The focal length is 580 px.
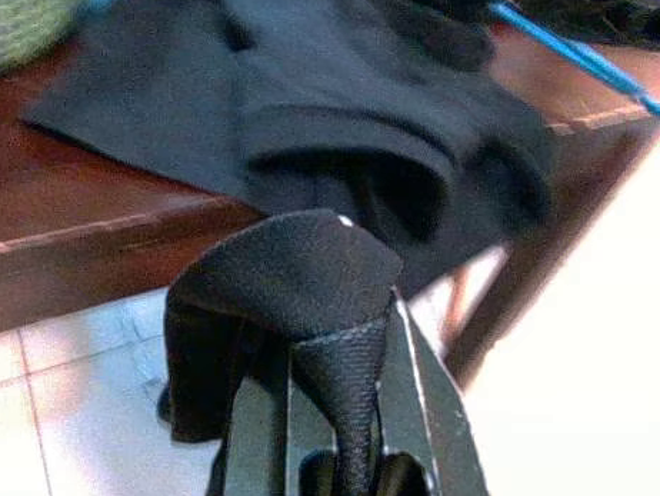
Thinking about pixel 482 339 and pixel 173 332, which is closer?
pixel 173 332

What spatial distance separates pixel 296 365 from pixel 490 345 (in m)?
0.634

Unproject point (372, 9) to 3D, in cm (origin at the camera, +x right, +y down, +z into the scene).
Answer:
(2.3, -13.1, 31.3)

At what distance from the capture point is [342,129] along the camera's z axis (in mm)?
236

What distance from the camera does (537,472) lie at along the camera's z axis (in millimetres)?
945

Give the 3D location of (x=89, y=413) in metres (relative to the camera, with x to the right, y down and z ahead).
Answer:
(-0.361, 0.248, 0.853)

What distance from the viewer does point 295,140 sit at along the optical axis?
0.235m

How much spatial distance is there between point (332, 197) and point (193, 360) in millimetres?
162

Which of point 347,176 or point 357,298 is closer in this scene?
point 357,298

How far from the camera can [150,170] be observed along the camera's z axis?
0.250m

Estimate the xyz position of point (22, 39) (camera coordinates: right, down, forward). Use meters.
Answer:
(-0.149, -0.101, 0.262)

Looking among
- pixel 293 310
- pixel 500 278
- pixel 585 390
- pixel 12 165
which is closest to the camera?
pixel 293 310

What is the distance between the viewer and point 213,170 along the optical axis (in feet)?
0.837

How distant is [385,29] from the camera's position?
311 millimetres

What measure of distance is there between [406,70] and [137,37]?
148 mm

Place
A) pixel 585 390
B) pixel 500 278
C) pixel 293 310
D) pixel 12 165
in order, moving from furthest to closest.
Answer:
pixel 585 390 > pixel 500 278 > pixel 12 165 > pixel 293 310

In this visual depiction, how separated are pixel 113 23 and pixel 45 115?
82mm

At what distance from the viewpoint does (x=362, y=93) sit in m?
0.252

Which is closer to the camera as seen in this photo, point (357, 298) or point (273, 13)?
point (357, 298)

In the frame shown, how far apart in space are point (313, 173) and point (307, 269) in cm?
18.4

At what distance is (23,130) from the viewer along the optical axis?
0.257 m

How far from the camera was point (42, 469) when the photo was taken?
790 millimetres

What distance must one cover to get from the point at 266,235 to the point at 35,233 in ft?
0.579
